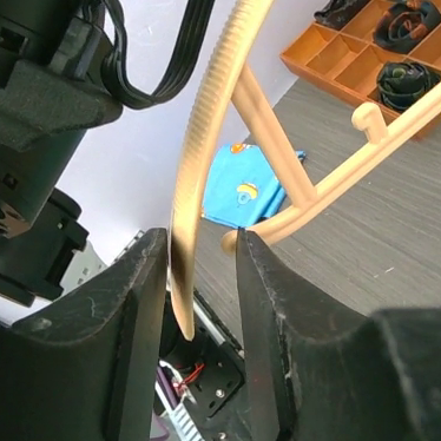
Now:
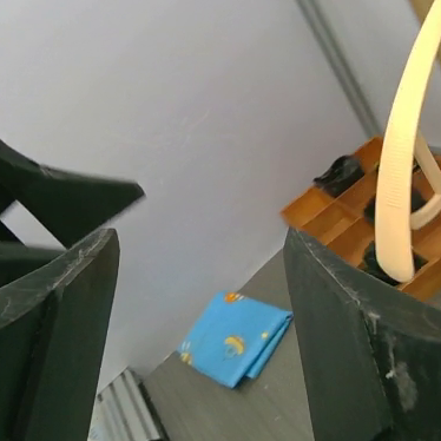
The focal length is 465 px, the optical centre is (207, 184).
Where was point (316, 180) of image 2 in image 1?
[317, 15]
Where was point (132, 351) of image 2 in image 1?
[143, 215]
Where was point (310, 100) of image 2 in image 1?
out of view
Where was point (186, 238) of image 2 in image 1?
[184, 92]
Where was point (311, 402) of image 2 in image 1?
on the gripper
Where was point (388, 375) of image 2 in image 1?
on the gripper
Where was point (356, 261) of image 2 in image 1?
[368, 90]
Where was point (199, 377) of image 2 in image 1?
[215, 227]
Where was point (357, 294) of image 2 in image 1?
on the gripper
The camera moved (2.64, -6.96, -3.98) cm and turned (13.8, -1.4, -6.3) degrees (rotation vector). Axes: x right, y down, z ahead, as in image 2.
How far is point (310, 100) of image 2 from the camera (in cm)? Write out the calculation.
In image 1: out of view, so can't triangulate
Estimated depth ≈ 95.6 cm
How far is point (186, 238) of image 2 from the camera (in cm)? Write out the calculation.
In image 1: (184, 92)
Lens distortion: small
Corrected for the turn = (184, 92) rotated by (-13.8, 1.4, 6.3) degrees = (200, 204)
Parallax in y = 204 - 238 = -34 px
Pixels from centre = 204 - 184 = 20 px
Depth = (focal length · move down - pixels from centre · move ahead) / parallax = (465 · (-6.96) - 20 · (-3.98)) / (-34) = (-3236.4 - (-79.6)) / (-34) = -3156.8 / (-34) = 92.8 cm
